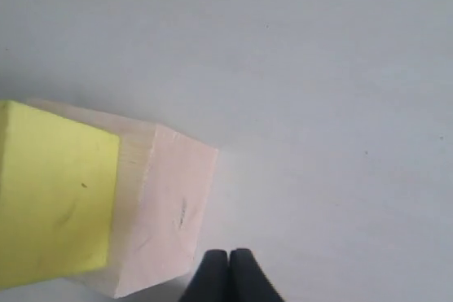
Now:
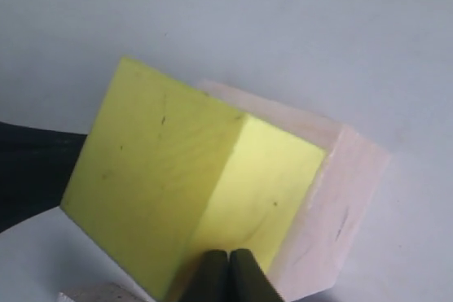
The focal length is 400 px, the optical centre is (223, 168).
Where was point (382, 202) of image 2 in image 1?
[220, 190]
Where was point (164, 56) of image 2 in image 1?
[7, 69]
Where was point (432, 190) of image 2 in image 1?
[256, 175]
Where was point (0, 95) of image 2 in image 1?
out of view
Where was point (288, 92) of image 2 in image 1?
[133, 99]
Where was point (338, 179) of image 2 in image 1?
[166, 172]
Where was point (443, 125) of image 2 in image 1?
[259, 120]
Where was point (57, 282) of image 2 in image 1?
out of view
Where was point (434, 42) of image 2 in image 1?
[247, 50]
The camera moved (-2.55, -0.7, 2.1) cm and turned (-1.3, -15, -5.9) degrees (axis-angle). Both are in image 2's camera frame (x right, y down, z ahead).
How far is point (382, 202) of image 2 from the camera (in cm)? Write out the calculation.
Same point in image 1: (220, 190)
Lens distortion: small
With the camera's turn undone = (220, 190) rotated by (1.3, 15, 5.9) degrees = (325, 187)
Disparity in x = 325 − 382 = -57 px
Pixels from centre = 325 − 223 = 102 px
Depth = (focal length × move right − pixels from centre × move ahead) / disparity = (400 × (-2.55) − 102 × 2.1) / (-57) = (-1020 − 214.2) / (-57) = -1234.2 / (-57) = 21.7 cm
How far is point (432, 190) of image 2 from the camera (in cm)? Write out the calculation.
Same point in image 1: (256, 175)
Lens distortion: small
With the camera's turn undone = (256, 175) rotated by (1.3, 15, 5.9) degrees = (366, 175)
Disparity in x = 366 − 432 = -66 px
Pixels from centre = 366 − 223 = 143 px
Depth = (focal length × move right − pixels from centre × move ahead) / disparity = (400 × (-2.55) − 143 × 2.1) / (-66) = (-1020 − 300.3) / (-66) = -1320.3 / (-66) = 20.0 cm
